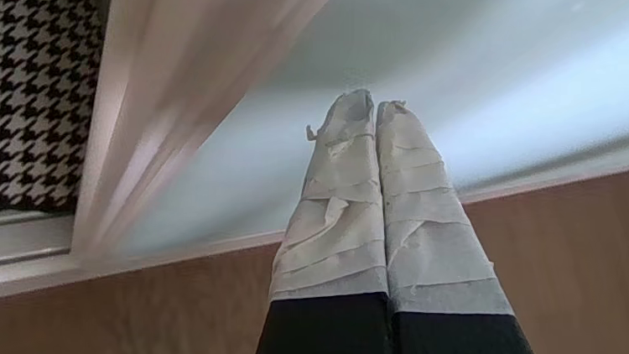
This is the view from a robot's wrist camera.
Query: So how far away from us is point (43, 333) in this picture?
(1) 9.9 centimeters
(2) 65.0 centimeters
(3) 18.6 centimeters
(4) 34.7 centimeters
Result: 2
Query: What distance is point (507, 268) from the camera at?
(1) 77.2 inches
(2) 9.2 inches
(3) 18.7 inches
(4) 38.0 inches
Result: 4
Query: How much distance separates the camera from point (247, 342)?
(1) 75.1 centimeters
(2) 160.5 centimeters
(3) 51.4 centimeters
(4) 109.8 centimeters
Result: 1
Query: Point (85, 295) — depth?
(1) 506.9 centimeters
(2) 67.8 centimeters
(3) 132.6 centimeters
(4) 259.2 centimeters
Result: 2
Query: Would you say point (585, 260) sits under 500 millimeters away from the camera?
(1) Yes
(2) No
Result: 2
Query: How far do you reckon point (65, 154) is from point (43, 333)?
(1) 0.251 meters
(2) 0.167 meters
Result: 1
